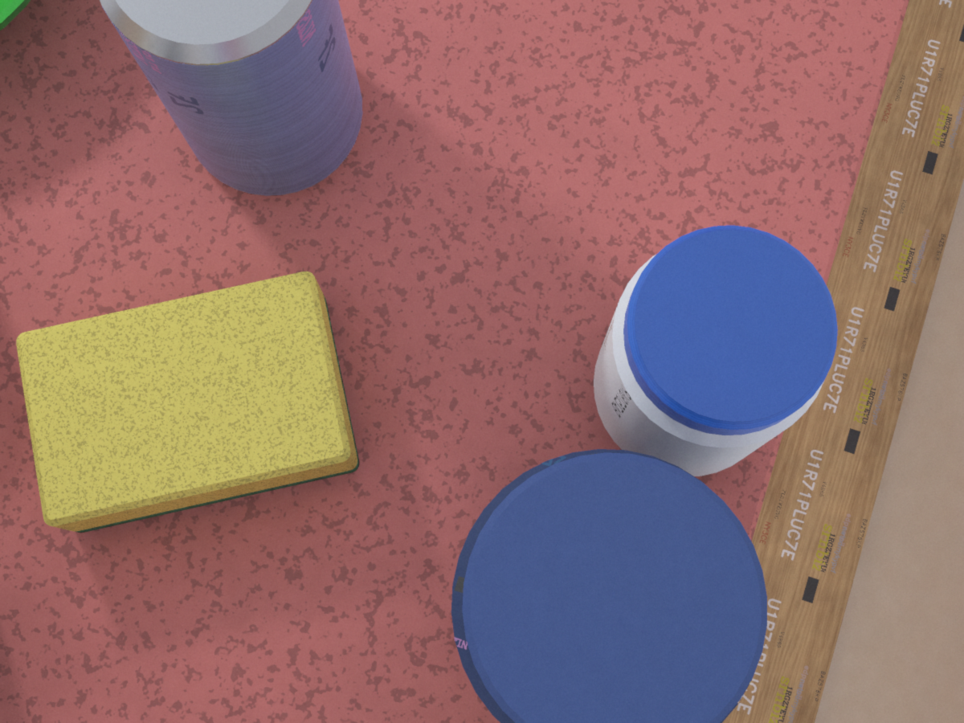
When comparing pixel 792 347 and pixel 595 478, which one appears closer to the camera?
pixel 595 478

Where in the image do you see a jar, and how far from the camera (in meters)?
(715,349), 0.367 meters

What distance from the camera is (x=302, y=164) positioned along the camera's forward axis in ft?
1.492

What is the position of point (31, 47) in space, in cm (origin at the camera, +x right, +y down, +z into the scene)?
(-17.0, -11.8, 49.5)

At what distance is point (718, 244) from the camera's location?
373 millimetres

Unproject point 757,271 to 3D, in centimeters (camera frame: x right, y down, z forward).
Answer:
(7.8, -2.6, 37.1)

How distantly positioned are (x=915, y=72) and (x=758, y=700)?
0.689 meters

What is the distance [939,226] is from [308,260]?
1068 millimetres

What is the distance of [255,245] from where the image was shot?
47.8 cm

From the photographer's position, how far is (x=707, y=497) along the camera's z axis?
1.117ft

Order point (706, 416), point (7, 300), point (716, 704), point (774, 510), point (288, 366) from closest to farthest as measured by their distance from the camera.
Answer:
point (716, 704) < point (706, 416) < point (288, 366) < point (7, 300) < point (774, 510)

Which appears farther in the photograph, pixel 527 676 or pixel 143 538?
pixel 143 538

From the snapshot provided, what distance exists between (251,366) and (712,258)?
159 millimetres

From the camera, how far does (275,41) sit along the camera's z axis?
36.8cm

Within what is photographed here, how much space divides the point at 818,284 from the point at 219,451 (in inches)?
7.78

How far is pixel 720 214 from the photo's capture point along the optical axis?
47.9 centimetres

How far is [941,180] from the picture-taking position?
139.8 centimetres

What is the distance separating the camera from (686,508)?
34.0cm
